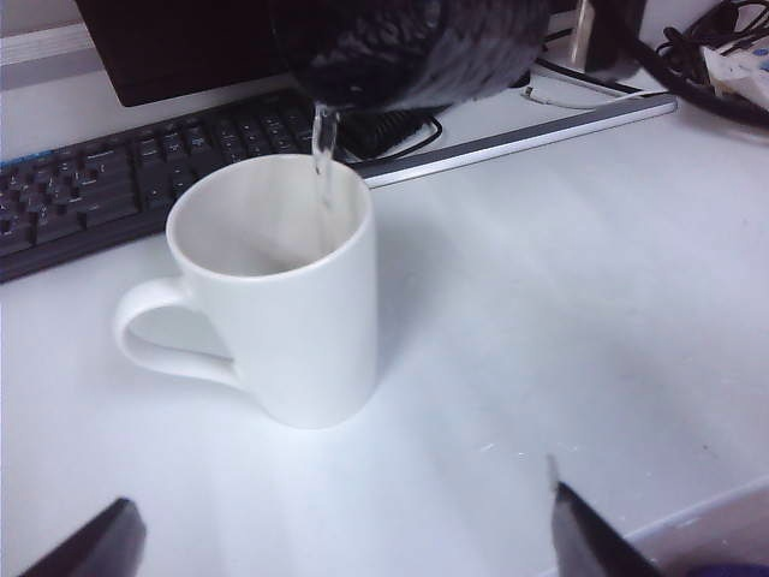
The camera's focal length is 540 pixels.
Report the distance the keyboard located at column 109, row 180 lies ahead of the fingertips along the gripper's heading. No need to be exact.
Roughly 34 centimetres ahead of the tips.
Should the jaws be shifted right to match up with the keyboard located at column 109, row 180? (Y/N)
N
